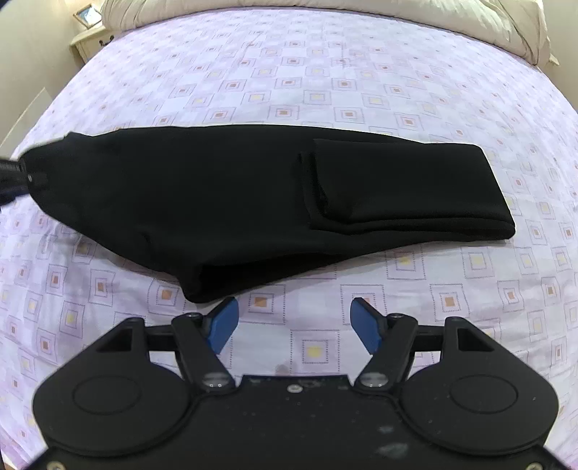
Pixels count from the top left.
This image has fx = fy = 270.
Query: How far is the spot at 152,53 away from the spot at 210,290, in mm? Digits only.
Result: 681
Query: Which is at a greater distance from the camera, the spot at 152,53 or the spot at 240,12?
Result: spot at 240,12
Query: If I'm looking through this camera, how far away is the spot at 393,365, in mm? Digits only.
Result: 62
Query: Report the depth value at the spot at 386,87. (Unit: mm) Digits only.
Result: 393
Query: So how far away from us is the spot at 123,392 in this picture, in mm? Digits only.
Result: 44
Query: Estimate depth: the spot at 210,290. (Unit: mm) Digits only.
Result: 222
